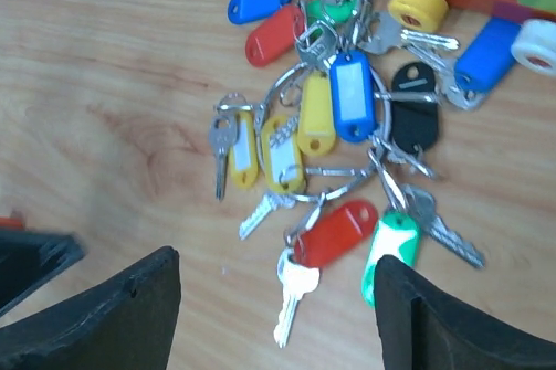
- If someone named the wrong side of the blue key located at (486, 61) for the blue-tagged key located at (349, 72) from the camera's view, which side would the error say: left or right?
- right
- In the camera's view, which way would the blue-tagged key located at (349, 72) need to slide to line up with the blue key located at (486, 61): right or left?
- right
